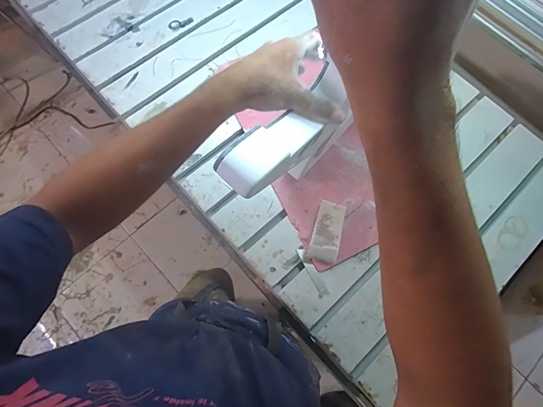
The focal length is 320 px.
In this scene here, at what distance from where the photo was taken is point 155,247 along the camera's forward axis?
1449mm

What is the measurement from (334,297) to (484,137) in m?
0.518

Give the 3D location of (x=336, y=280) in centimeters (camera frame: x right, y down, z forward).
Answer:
(13.1, 15.3, 63.6)

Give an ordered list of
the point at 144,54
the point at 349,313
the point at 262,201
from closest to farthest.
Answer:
the point at 349,313 < the point at 262,201 < the point at 144,54

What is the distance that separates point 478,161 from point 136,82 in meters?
0.822

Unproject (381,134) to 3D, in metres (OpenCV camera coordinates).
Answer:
(0.058, -0.036, 0.167)

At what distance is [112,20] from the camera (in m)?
0.822

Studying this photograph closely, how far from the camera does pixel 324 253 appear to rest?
2.028 feet

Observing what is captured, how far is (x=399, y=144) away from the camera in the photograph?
0.541ft

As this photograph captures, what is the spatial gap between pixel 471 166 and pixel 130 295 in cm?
133.2

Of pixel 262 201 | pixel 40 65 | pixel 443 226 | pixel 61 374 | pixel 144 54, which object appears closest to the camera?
pixel 443 226

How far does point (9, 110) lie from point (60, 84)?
275 mm

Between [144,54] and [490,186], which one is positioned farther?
[144,54]

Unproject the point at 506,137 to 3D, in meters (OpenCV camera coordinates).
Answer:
(0.553, -0.156, 0.739)

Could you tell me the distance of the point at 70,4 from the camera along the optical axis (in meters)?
0.844

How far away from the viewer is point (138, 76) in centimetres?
78.1

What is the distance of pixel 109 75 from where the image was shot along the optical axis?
778mm

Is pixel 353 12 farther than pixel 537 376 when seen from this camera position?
No

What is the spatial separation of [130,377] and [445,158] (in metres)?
0.351

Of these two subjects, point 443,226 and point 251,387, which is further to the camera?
point 251,387

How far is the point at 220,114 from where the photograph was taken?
1.101ft

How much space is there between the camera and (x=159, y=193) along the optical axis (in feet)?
4.937

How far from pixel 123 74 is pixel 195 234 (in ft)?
2.729
